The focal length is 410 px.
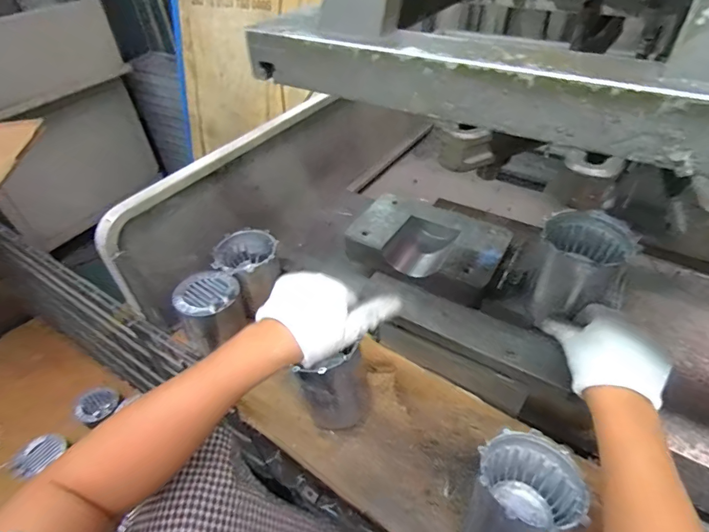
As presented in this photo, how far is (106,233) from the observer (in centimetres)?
51.1

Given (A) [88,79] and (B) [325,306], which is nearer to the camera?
(B) [325,306]

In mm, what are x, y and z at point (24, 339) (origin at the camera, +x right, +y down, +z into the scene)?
(-910, 203, 1129)

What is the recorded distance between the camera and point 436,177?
1.143 meters

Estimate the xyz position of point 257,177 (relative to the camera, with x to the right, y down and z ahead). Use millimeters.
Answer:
(-171, -156, 721)

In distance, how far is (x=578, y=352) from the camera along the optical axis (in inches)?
16.40

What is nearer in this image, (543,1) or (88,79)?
(543,1)

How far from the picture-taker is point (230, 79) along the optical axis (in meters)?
1.754

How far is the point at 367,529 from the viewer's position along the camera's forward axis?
1055 mm

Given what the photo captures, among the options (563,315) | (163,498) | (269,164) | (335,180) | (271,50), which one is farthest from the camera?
(335,180)

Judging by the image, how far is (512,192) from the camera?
1031 millimetres

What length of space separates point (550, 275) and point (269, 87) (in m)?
1.589

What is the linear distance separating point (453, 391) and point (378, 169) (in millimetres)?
655

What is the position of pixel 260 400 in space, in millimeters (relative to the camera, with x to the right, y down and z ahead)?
(-128, 183, 556)

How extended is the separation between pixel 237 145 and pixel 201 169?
7.3 cm

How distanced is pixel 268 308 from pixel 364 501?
0.833 feet

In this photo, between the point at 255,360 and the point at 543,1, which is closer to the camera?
the point at 255,360

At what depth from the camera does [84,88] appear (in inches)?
66.59

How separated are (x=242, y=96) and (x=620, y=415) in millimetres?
1916

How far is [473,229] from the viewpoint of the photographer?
59.4 cm

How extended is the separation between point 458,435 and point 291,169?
21.25 inches

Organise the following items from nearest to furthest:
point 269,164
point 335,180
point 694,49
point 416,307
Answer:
point 694,49 → point 416,307 → point 269,164 → point 335,180

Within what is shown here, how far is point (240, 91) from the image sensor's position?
72.41 inches
